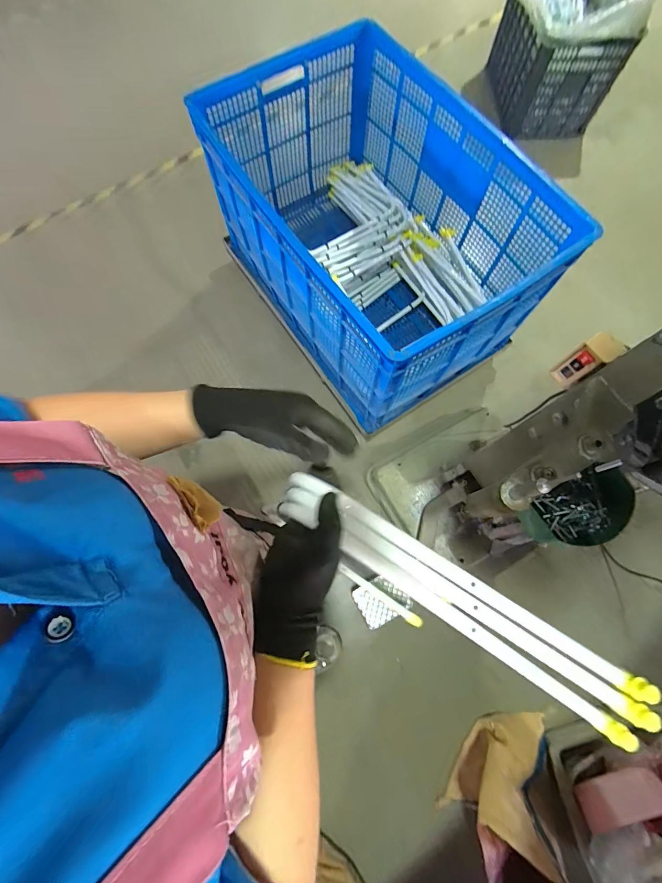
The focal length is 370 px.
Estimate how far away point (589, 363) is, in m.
0.61
